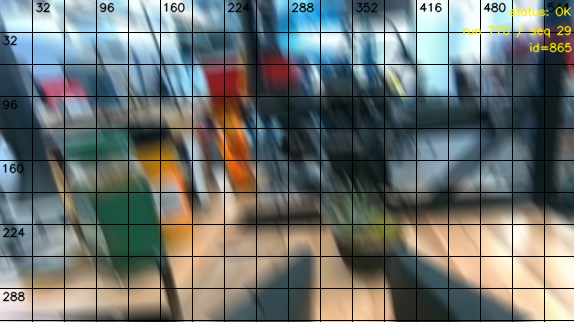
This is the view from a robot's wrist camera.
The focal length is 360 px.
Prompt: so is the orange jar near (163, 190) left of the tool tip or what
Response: Yes.

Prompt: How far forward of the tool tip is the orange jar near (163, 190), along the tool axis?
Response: Projected onto the approach axis, the distance from the fingertips to the orange jar near (163, 190) comes to 0.201 m.

